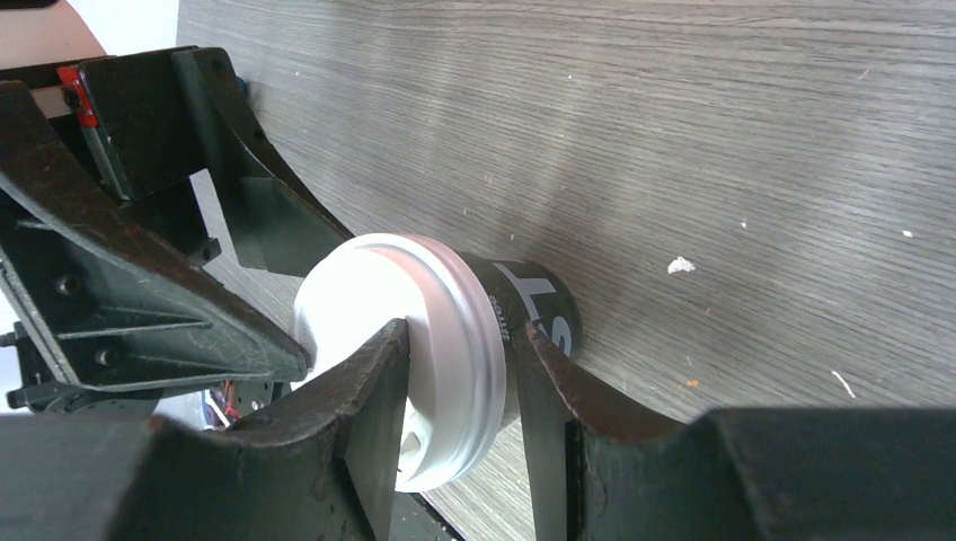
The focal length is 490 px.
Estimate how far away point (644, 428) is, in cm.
7.1
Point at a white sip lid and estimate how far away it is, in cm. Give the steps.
Position in the image: (389, 276)
Opposite edges: (330, 255), (489, 446)
Size in the image = √((489 - 330)² + (446 - 255)²) = 249 px
True size ≈ 7.9 cm
Distance = focal length × true size / size in the image = 490 × 7.9 / 249 = 15.5 cm
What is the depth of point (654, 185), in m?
0.196
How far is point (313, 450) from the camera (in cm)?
5.9
